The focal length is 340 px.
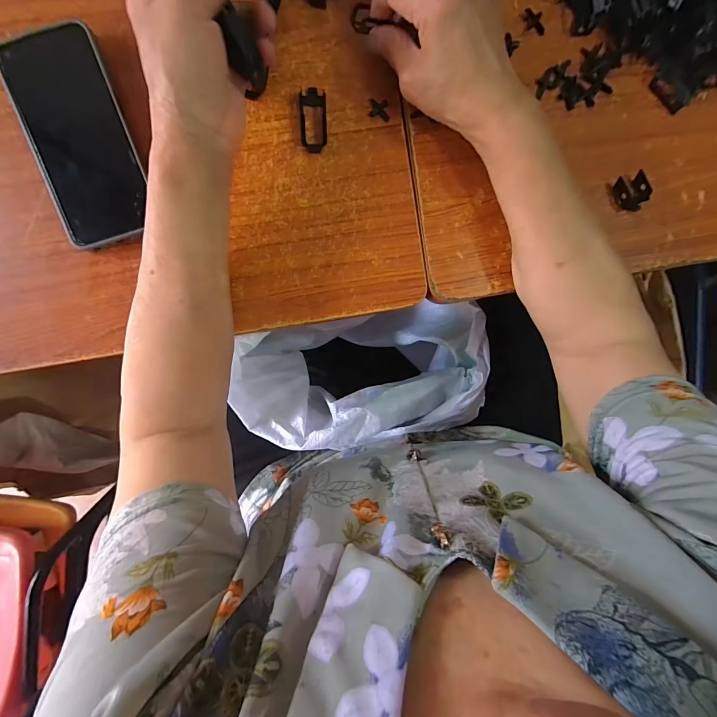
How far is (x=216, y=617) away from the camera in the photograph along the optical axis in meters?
0.167

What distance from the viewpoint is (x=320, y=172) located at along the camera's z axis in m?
0.301

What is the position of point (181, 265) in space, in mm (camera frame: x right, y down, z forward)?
(-125, -66, 243)

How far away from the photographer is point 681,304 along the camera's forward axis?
2.240ft

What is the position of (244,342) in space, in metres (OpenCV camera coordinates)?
(-0.126, -0.018, 0.378)

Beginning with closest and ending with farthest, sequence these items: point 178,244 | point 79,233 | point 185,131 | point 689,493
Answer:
1. point 689,493
2. point 185,131
3. point 178,244
4. point 79,233

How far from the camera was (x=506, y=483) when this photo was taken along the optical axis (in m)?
0.248

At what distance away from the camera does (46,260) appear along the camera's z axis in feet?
0.957

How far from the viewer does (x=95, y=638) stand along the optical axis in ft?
0.517

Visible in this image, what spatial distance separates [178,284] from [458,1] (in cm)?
26.3

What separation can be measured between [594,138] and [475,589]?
386 mm

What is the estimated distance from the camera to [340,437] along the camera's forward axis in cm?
39.6

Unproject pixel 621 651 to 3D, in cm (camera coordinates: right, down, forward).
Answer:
(10.5, 11.7, 13.7)

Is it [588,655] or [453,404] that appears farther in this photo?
[453,404]

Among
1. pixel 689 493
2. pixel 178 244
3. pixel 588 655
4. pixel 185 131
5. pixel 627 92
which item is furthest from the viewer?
pixel 627 92

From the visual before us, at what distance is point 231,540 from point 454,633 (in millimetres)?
140

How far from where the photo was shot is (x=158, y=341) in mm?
249

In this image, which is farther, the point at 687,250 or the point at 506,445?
the point at 687,250

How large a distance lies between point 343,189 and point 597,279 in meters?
0.222

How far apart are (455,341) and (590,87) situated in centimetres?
26.4

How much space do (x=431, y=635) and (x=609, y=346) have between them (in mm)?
242

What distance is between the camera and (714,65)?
0.310m

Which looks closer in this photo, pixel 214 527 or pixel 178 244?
pixel 214 527
